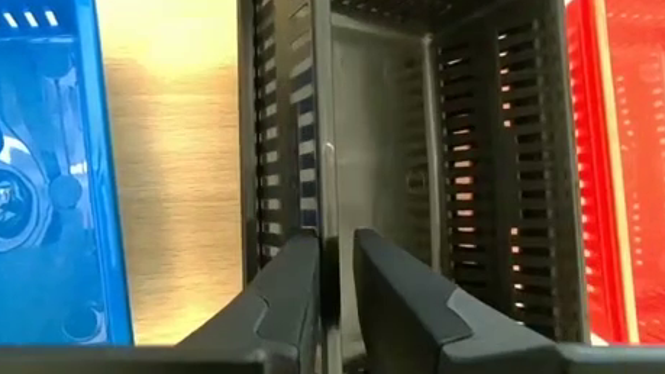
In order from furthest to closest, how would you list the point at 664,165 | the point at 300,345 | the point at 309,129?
the point at 664,165, the point at 309,129, the point at 300,345

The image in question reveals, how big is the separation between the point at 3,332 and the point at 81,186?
62 millimetres

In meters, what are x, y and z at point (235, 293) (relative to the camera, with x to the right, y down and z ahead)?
(-0.042, 0.046, 0.204)

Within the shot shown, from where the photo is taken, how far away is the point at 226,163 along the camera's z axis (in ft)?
0.674

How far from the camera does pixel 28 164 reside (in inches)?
6.92

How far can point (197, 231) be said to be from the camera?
7.90 inches

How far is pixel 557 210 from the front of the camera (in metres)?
0.175

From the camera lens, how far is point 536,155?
0.182 metres

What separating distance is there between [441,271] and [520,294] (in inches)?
1.49

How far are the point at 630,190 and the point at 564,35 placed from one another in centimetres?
14.0

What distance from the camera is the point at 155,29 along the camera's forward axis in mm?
199

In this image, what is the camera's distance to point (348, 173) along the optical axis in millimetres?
198

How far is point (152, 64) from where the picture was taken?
198mm

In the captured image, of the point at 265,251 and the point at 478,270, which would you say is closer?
the point at 265,251

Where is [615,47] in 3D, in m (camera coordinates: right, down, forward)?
(0.152, -0.076, 0.261)

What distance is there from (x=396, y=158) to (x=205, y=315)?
10.7 centimetres

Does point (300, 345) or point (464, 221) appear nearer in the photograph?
point (300, 345)
